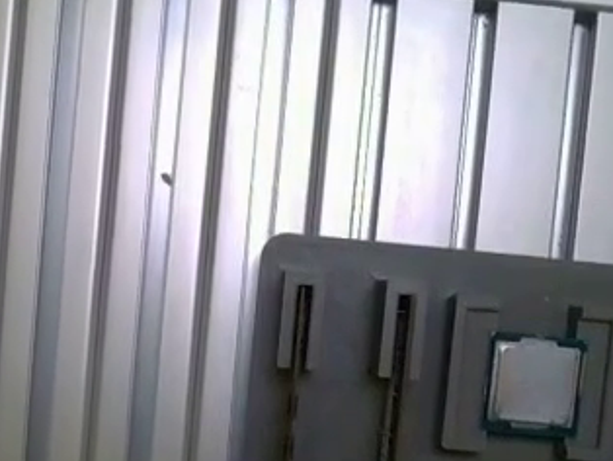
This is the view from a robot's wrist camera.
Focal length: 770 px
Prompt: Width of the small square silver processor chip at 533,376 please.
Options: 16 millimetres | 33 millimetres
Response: 33 millimetres

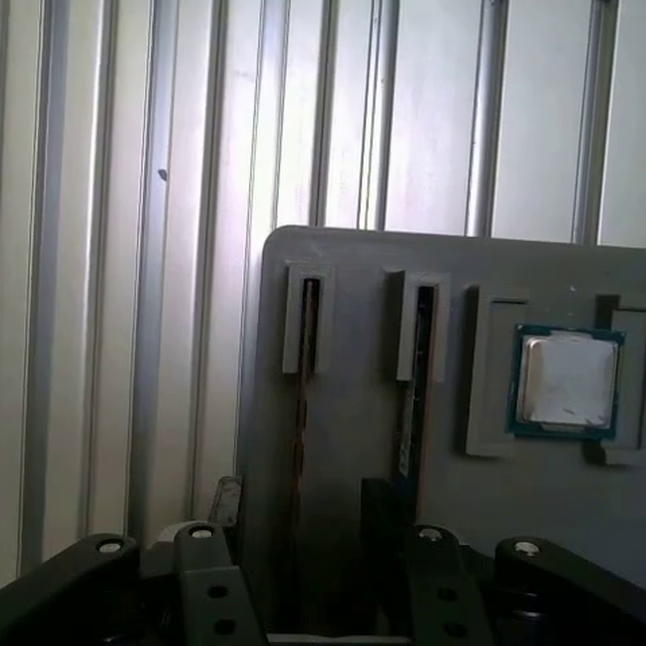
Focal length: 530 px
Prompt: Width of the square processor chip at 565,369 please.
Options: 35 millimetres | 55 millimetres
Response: 35 millimetres

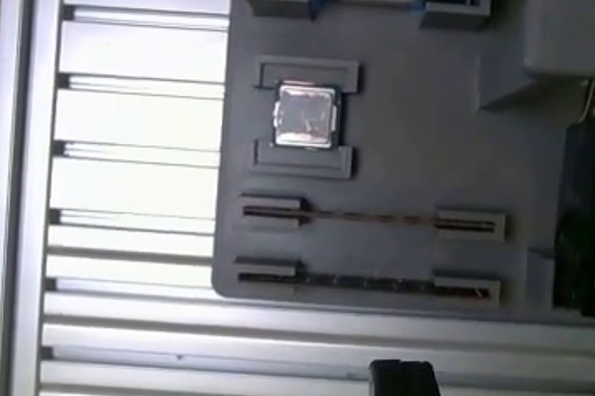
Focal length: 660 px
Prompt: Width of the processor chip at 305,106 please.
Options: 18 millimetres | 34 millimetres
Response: 34 millimetres

